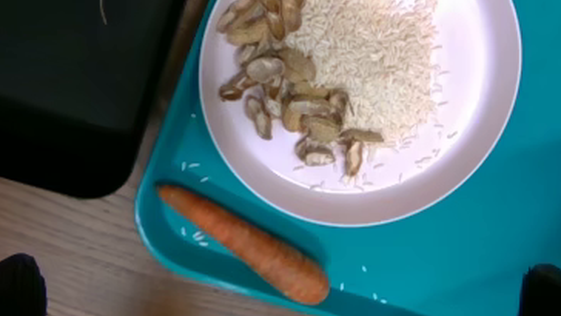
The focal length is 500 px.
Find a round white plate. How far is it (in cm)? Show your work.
Pixel: (410, 176)
Edge pixels: (201, 65), (520, 65)
Span in the image = 520 - 201 = 319 px
Real span ≈ 18.7 cm
Depth = focal length · real span / span in the image = 500 · 18.7 / 319 = 29.3 cm
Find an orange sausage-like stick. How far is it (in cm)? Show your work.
Pixel: (290, 272)
Edge pixels: (177, 186), (324, 296)
Span in the image = √((324 - 177)² + (296 - 186)²) = 184 px
Real span ≈ 11.6 cm
Depth = focal length · real span / span in the image = 500 · 11.6 / 184 = 31.5 cm
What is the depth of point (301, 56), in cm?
28.0
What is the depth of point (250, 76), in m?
0.28
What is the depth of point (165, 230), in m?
0.32
